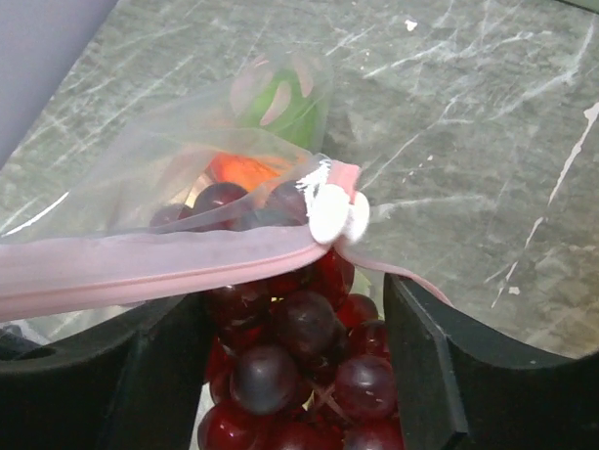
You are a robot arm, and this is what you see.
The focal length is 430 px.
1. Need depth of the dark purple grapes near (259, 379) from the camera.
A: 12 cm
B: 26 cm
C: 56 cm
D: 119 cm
A
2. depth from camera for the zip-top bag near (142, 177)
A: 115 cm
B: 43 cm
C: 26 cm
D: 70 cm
B
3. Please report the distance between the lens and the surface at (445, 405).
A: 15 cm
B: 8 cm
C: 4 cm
B
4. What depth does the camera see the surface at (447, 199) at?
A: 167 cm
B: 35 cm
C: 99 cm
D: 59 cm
B
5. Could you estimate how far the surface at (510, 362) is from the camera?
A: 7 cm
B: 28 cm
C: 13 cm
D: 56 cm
A
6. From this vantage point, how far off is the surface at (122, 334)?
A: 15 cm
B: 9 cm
B
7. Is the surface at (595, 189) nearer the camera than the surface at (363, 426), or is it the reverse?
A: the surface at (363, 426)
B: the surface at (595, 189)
A
